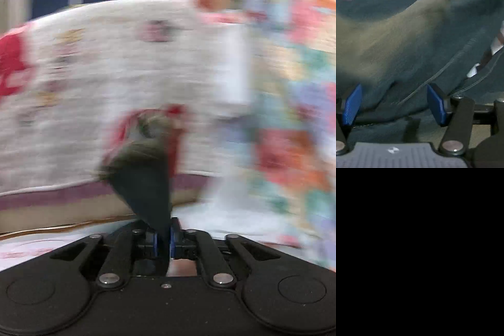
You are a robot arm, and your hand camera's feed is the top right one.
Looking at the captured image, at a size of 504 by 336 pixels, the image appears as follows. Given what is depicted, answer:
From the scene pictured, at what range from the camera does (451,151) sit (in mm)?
67

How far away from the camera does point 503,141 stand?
0.069 m

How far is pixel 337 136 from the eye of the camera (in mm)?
69

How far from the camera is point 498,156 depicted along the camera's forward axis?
2.44 inches

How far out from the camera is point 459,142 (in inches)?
2.83

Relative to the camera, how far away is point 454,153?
67mm

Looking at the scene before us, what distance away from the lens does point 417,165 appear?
0.061 metres

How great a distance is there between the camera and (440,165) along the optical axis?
61mm
